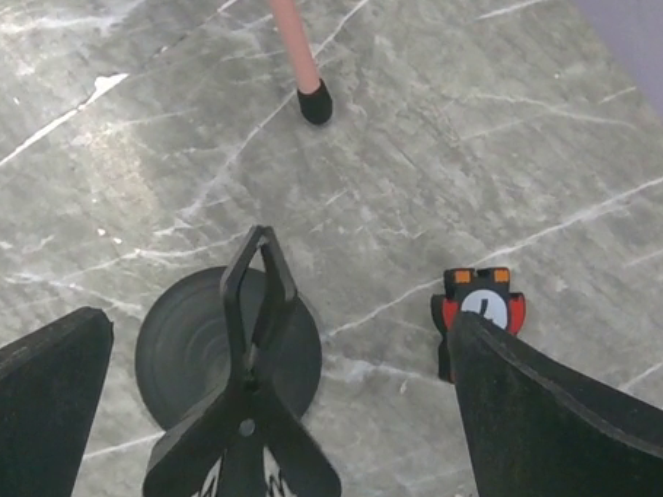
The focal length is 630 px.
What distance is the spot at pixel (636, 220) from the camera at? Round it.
43 cm
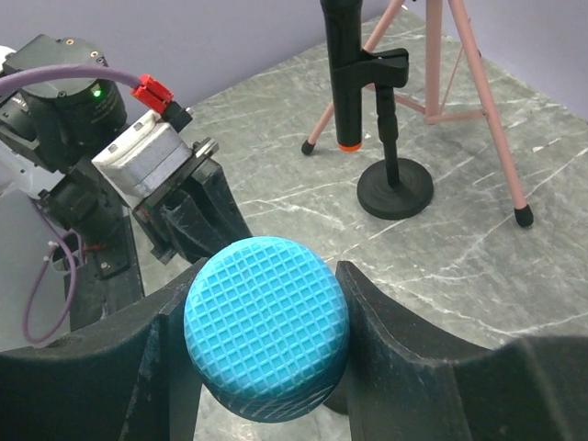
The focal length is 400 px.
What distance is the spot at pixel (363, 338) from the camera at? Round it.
9 cm
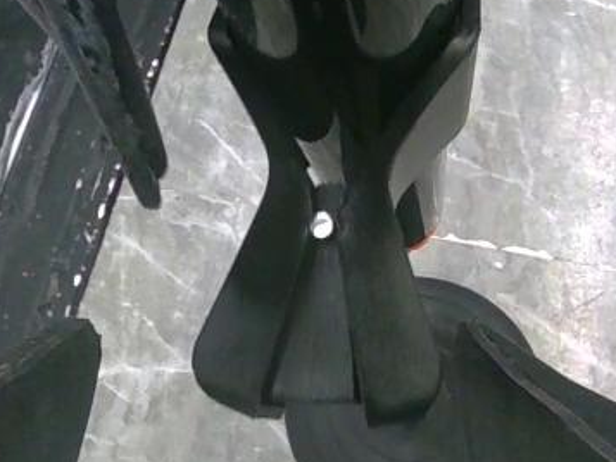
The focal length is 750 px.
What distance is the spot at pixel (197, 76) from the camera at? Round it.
40 cm
